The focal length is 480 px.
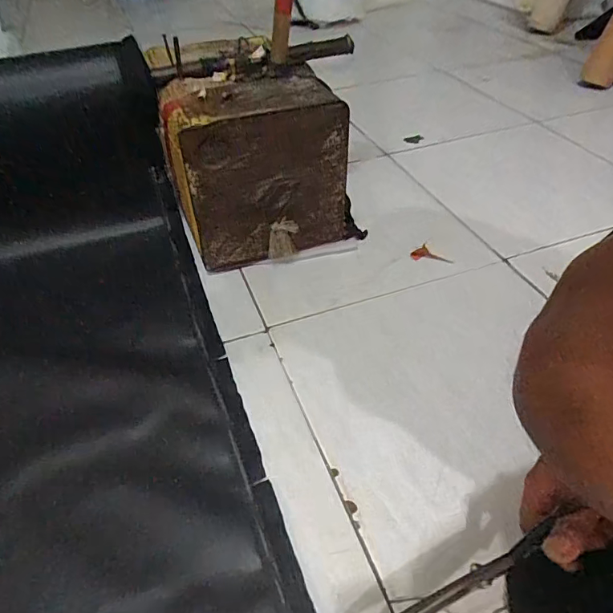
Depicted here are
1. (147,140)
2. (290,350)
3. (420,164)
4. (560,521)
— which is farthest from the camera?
(420,164)

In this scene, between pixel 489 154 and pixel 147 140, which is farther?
pixel 489 154

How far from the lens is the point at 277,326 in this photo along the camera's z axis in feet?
2.167

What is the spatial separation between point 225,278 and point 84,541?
1.319ft

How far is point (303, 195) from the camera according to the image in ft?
2.350

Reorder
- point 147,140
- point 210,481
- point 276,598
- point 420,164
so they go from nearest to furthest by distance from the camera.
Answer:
point 276,598 < point 210,481 < point 147,140 < point 420,164

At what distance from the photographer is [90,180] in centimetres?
74.8

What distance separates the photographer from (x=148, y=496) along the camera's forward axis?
0.492m

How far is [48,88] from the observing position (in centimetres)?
63.2

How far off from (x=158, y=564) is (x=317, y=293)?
40.1cm

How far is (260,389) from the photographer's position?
1.935 feet

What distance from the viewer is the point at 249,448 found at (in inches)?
20.95

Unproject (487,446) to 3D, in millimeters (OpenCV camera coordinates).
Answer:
(195, 151, 515)

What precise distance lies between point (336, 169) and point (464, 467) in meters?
0.447

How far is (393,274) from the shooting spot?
2.445 ft

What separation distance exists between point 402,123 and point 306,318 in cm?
103.0

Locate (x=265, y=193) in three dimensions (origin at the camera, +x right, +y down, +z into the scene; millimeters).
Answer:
(-59, -163, 690)

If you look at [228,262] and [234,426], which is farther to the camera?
[228,262]

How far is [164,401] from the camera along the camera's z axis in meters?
0.565

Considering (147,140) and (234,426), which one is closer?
(234,426)

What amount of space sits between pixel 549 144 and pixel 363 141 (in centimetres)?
50.2

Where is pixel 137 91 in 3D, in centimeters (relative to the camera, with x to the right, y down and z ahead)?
(-22.3, -28.5, 63.1)

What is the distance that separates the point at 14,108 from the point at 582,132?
134.5 centimetres
